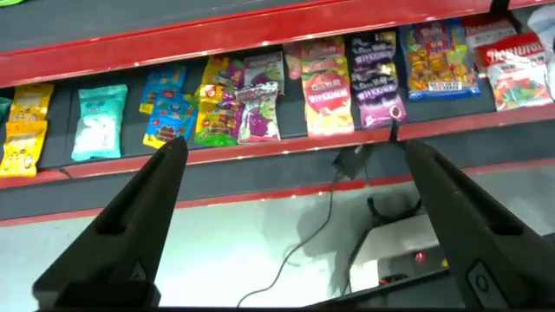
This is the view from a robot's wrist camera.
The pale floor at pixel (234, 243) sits 114.8cm from the camera.
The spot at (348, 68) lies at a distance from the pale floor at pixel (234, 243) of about 78.9cm.
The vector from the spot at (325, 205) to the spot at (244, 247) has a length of 36.4cm.
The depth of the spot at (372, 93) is 69.4cm.
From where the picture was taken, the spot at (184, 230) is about 117.2cm away.
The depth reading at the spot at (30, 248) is 127.7cm.
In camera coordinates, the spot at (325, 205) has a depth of 113.1cm.
